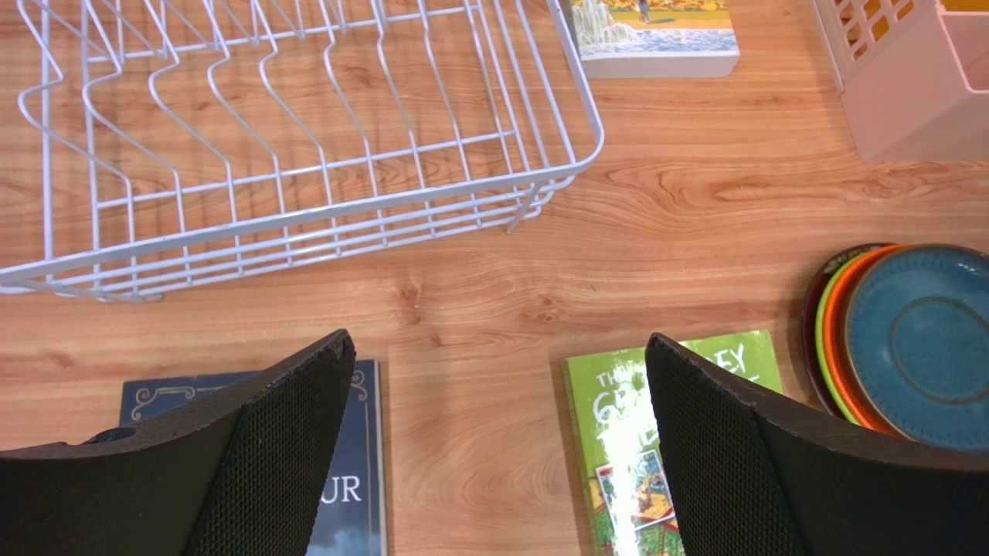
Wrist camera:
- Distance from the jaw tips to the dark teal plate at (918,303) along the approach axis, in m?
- 0.129 m along the approach axis.
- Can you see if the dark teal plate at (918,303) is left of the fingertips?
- No.
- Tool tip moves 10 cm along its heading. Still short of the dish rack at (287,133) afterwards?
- Yes.
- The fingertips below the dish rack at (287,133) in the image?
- Yes.
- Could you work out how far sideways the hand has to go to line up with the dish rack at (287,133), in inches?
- Best guess: 6.1 in to the left.
